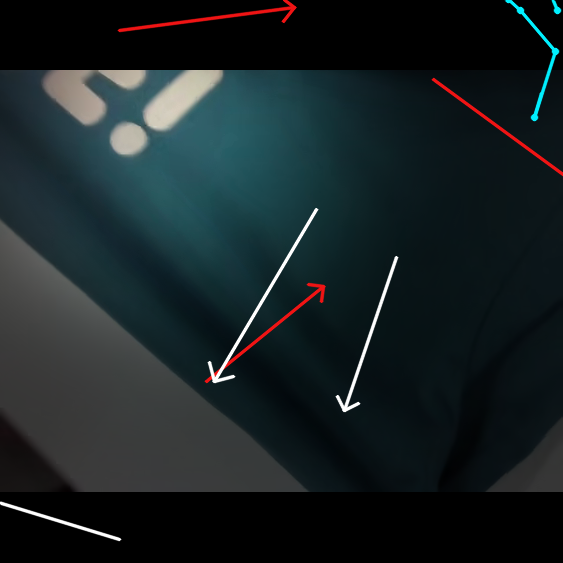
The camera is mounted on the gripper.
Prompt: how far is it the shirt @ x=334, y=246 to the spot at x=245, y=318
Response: They're about 4.9 centimeters apart.

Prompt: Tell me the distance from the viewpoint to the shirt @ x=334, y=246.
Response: About 22.2 centimeters from the camera.

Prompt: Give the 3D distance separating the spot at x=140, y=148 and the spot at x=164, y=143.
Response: They're about 1.1 centimeters apart.

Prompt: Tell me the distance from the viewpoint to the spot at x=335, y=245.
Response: Approximately 22.2 centimeters.

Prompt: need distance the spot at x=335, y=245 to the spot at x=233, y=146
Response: My estimate is 6.0 centimeters.

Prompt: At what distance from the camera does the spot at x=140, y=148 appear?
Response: Roughly 23.4 centimeters from the viewpoint.

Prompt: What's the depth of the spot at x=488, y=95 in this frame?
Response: The spot at x=488, y=95 sits about 20.4 centimeters away.

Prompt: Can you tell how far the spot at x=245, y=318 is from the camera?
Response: Approximately 22.8 centimeters.

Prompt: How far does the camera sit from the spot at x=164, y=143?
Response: The spot at x=164, y=143 sits about 23.2 centimeters away.

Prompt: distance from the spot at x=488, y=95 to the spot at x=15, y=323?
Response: Somewhere around 22.3 centimeters.

